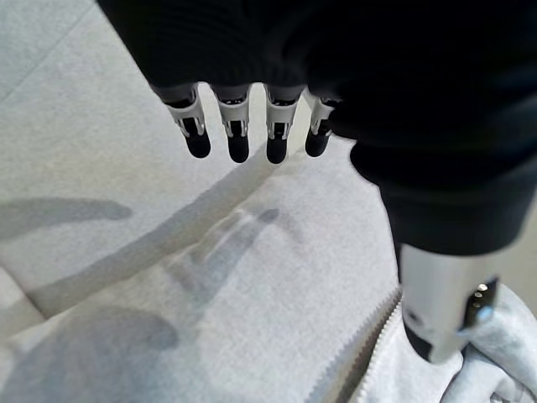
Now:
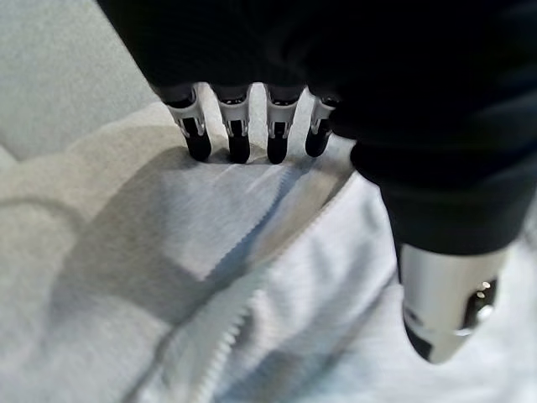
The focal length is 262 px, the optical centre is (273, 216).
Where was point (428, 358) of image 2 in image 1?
on the gripper
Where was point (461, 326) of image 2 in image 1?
on the gripper
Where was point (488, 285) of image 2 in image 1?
on the gripper
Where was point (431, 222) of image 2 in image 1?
on the gripper
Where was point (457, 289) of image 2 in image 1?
on the gripper
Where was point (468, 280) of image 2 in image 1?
on the gripper
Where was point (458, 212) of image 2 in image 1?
on the gripper
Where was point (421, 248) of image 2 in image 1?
on the gripper
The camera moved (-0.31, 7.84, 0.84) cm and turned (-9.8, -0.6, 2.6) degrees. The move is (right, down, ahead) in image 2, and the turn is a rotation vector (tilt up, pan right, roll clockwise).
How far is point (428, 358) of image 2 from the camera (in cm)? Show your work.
Match in image 1: it moves with the camera, so can't triangulate
Depth ≈ 9.6 cm
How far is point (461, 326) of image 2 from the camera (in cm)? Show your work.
Match in image 1: it moves with the camera, so can't triangulate
Depth ≈ 8.0 cm
